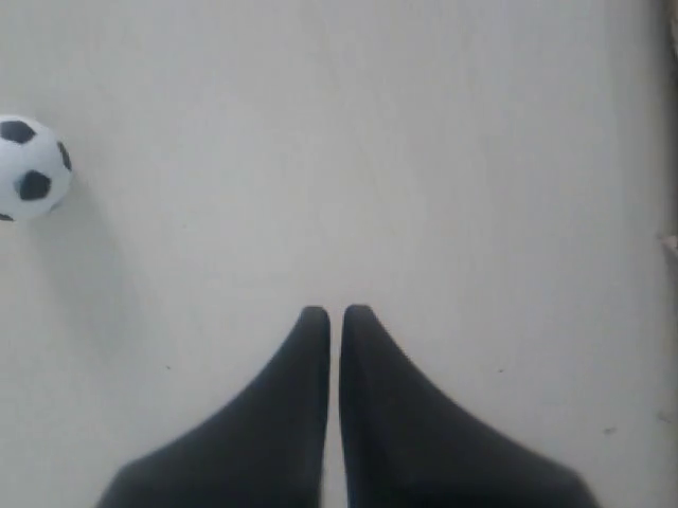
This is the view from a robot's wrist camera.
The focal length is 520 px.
Query: Is the ball located on the left relative to the gripper in this image?
(A) No
(B) Yes
Result: B
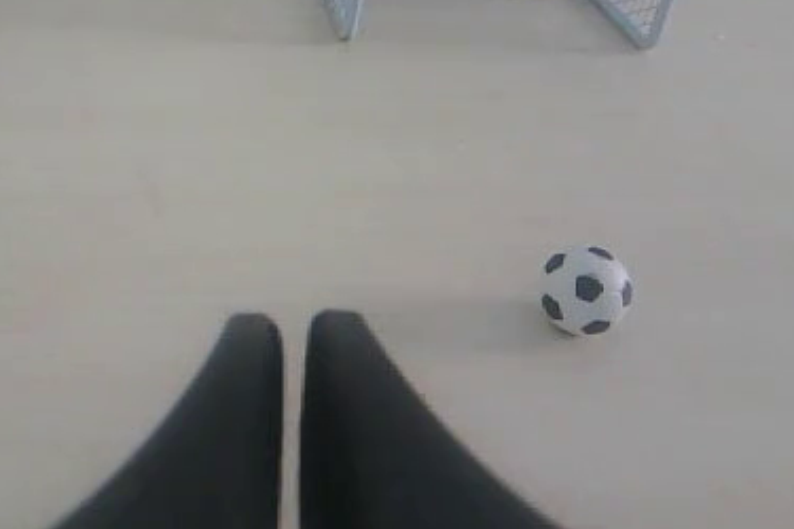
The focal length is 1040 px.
Query: Is the ball located on the left relative to the gripper in this image?
(A) No
(B) Yes
Result: A
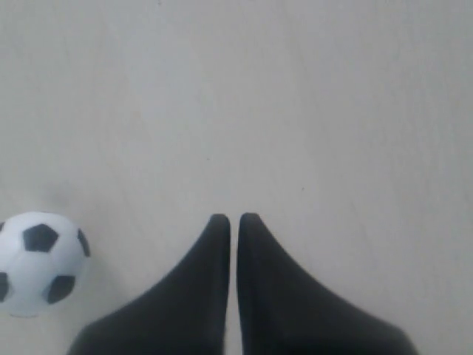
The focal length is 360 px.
Query: Is the ball located on the left relative to the gripper in this image?
(A) Yes
(B) No
Result: A
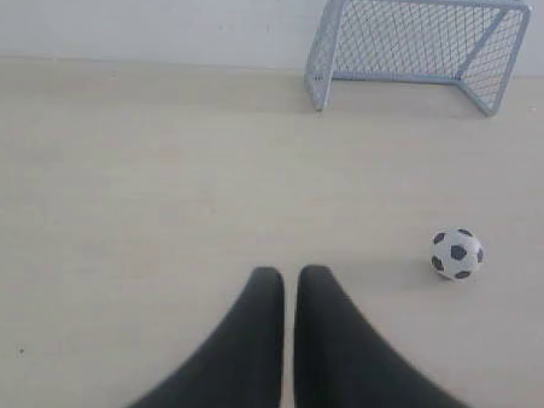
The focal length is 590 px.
Query: Is the ball located on the left relative to the gripper in this image?
(A) No
(B) Yes
Result: A
